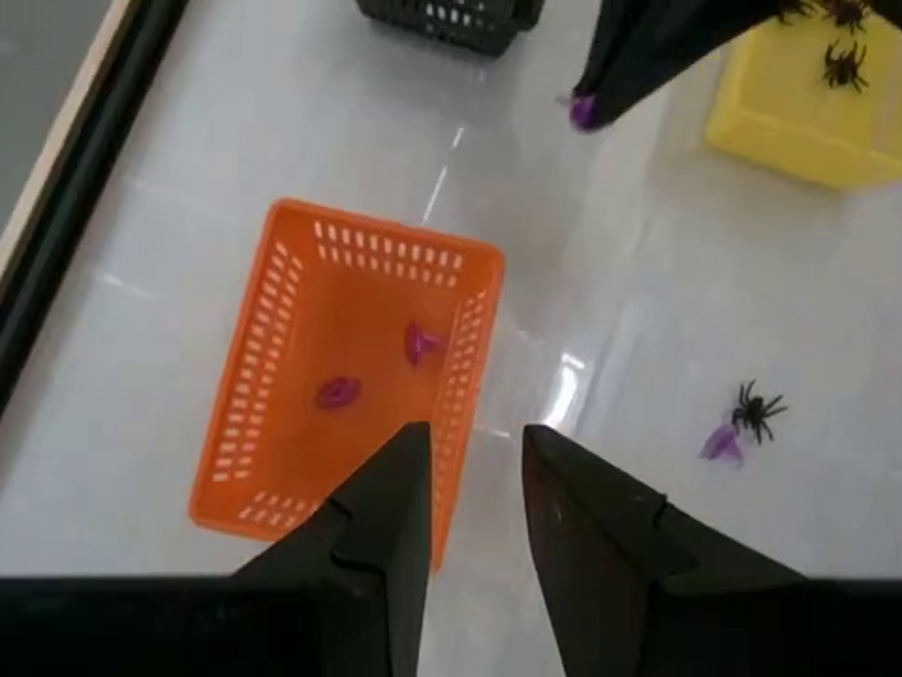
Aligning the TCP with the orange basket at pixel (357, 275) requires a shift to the left.
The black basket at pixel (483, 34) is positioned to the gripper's right.
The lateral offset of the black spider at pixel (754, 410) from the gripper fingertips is 17.2 cm to the right.
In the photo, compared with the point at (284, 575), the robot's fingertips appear higher.
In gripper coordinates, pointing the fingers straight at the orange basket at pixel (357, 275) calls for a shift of 4.7 cm to the left and 2.3 cm down.
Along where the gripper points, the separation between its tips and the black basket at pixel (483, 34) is 26.8 cm.
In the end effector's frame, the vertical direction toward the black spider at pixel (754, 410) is down.
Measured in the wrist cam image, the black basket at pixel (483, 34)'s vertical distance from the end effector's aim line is 10.1 cm up.
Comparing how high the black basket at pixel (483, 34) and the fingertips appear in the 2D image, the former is higher.
